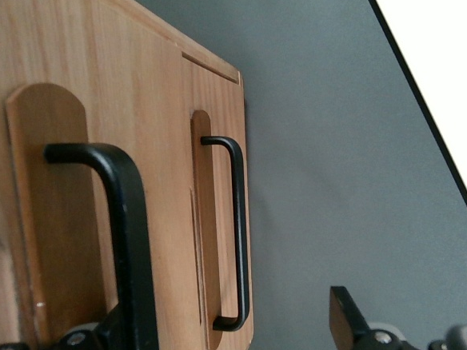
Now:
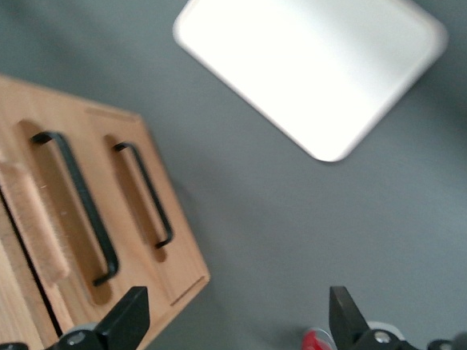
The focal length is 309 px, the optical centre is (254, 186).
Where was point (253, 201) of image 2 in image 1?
[370, 277]
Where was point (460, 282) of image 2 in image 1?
out of view
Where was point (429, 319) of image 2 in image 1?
out of view
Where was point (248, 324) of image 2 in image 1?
out of view
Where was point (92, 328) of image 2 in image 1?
on the gripper
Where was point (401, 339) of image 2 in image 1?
on the gripper
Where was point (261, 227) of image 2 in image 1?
[365, 315]
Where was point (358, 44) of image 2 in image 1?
out of view
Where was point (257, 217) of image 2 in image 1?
[366, 301]
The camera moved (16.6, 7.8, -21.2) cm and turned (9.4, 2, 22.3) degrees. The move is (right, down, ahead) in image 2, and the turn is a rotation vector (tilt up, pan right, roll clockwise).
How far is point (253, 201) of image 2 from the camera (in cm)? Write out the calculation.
Match in image 1: (370, 277)
Lens distortion: small
Without the rotation = (370, 277) rotated by (-9.4, -2, -22.3) degrees = (400, 280)
Disparity in x = 400 - 253 = 147 px
Pixels from centre = 400 - 254 = 146 px
Depth = (focal length * move right - pixels from centre * move ahead) / disparity = (309 * 16.6 - 146 * (-21.2)) / 147 = (5129.4 - (-3095.2)) / 147 = 8224.6 / 147 = 55.9 cm
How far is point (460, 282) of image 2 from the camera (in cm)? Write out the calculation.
Match in image 1: out of view, so can't triangulate
Estimated depth: about 49.1 cm
